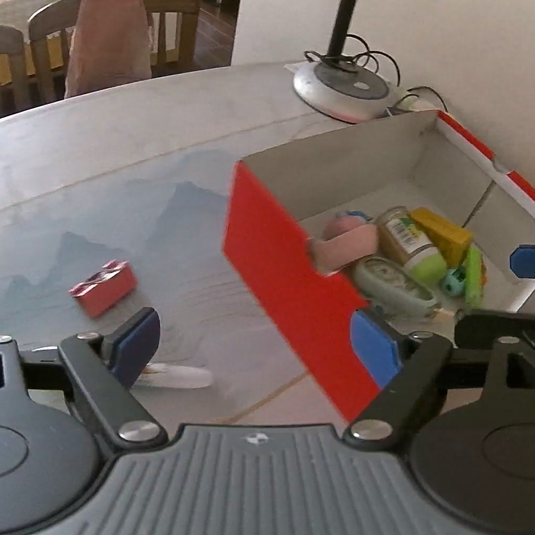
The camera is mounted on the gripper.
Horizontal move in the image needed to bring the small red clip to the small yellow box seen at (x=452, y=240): right.
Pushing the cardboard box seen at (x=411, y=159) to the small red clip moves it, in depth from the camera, closer
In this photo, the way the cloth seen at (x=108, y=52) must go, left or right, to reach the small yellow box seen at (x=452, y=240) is right.
